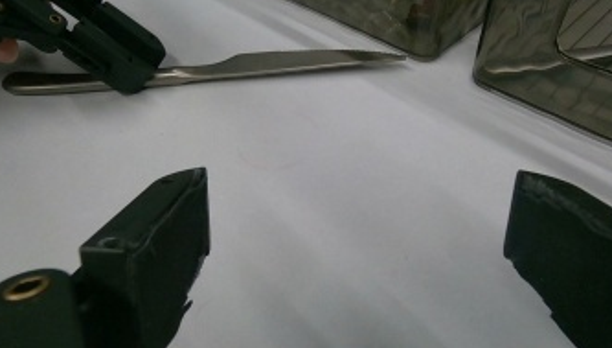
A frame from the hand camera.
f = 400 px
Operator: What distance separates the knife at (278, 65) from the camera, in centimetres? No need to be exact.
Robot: 22 centimeters
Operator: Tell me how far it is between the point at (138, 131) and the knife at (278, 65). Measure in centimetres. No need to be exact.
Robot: 8 centimeters
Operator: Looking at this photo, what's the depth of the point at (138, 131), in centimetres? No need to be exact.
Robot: 20 centimeters
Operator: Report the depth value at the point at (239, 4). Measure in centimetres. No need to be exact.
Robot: 28 centimeters
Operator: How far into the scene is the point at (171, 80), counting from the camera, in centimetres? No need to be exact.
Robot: 22 centimeters
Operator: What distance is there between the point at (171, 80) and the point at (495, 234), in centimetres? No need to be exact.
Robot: 18 centimeters
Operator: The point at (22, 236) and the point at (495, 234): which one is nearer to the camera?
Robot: the point at (495, 234)
